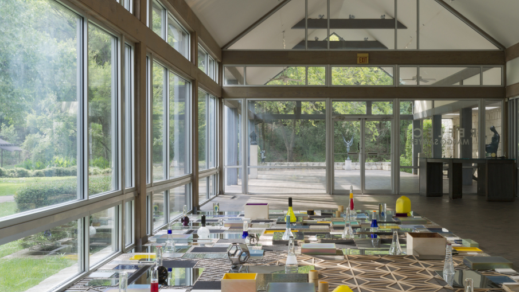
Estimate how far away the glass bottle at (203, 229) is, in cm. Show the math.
Opposite edges: (203, 215), (203, 239)
Physical size ≈ 26.1 cm
Size in pixels = 239 − 215 = 24 px
Focal length ≈ 530 px
Distance = focal length × physical size ÷ size in pixels = 530 × 26.1 ÷ 24 = 576.4 cm
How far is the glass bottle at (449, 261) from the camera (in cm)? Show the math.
Opposite edges: (451, 243), (446, 284)
Physical size ≈ 29.7 cm
Size in pixels = √((451 − 446)² + (284 − 243)²) = 41 px
Distance = focal length × physical size ÷ size in pixels = 530 × 29.7 ÷ 41 = 383.9 cm
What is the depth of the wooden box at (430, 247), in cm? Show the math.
Opposite edges: (406, 242), (449, 243)
Physical size ≈ 38.3 cm
Size in pixels = √((449 − 406)² + (243 − 242)²) = 43 px
Distance = focal length × physical size ÷ size in pixels = 530 × 38.3 ÷ 43 = 472.1 cm
